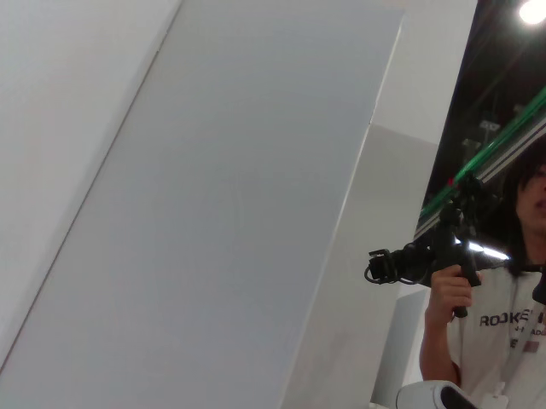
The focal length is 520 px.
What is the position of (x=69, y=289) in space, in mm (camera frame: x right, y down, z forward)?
(-294, 122, 780)

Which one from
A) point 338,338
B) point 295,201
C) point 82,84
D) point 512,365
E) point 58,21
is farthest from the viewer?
point 338,338

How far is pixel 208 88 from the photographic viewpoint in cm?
89.9

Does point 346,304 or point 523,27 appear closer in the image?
point 346,304

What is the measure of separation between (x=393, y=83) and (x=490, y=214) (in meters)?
1.051

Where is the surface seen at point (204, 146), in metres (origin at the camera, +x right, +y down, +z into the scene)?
(-0.104, -0.102, 0.861)

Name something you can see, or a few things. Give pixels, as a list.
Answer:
- ceiling lamp (533, 11)

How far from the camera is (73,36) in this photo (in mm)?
659

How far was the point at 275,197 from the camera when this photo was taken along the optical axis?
832 millimetres

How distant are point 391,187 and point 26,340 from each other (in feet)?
4.985

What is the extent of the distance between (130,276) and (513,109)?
15.839 feet

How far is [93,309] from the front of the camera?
0.771 meters

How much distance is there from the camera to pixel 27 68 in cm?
58.9

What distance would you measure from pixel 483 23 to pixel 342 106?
12.670 feet

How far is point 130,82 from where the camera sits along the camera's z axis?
2.829 feet

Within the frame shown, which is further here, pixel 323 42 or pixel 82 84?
pixel 323 42

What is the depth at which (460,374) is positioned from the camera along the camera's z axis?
1148 millimetres

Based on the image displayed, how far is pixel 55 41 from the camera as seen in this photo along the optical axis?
62.5cm
